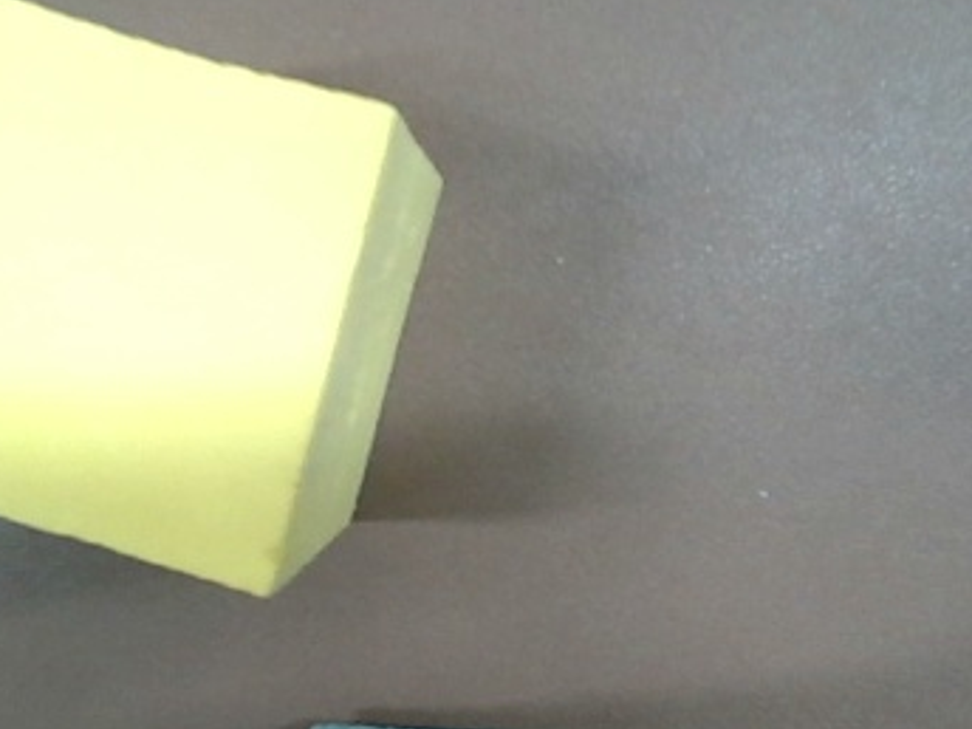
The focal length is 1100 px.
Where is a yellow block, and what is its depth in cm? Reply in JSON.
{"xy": [142, 281], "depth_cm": 13.7}
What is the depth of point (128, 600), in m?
0.197
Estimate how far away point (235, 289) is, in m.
0.137
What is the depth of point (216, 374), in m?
0.138
